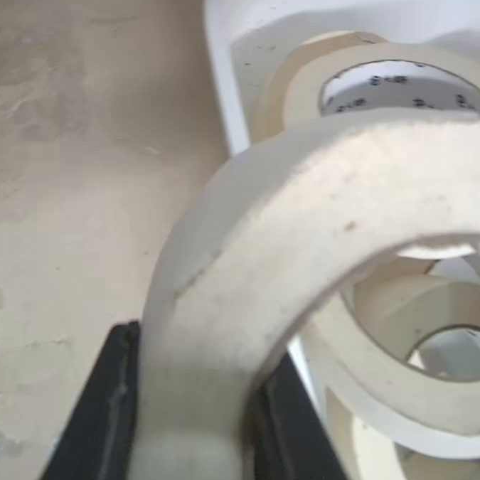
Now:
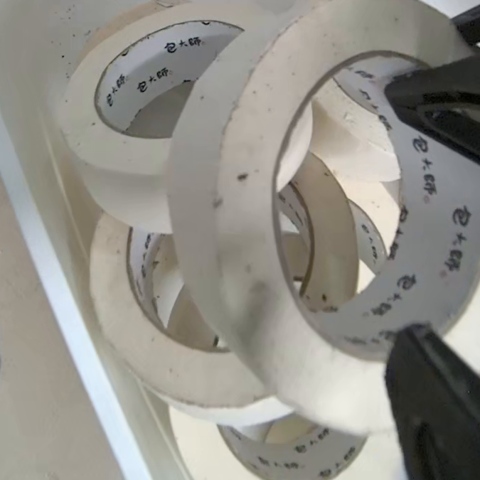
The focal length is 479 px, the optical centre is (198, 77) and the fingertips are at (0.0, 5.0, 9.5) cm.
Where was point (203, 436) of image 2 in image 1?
[380, 453]
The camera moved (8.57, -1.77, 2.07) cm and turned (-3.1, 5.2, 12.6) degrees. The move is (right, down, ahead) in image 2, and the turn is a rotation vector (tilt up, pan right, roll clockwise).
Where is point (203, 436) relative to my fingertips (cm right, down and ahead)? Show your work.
Match in image 1: (380, 453)
Lens distortion: small
Without the rotation = (380, 453) rotated by (3.1, -5.2, -12.6) degrees = (395, 361)
Disparity in x = 395 - 203 = 192 px
Pixels from centre = 395 - 198 = 197 px
Depth = (focal length * move right - pixels from centre * move ahead) / disparity = (479 * 8.57 - 197 * 2.07) / 192 = (4105.03 - 407.79) / 192 = 3697.24 / 192 = 19.3 cm
Right of the camera ~ 0.2 cm
Down from the camera ~ 13.6 cm
Offset = (right, down, depth) - fingertips = (0.2, 13.6, 19.3) - (0.0, 5.0, 9.5) = (0.2, 8.6, 9.8) cm
Would the fingertips close on that exact spot? no
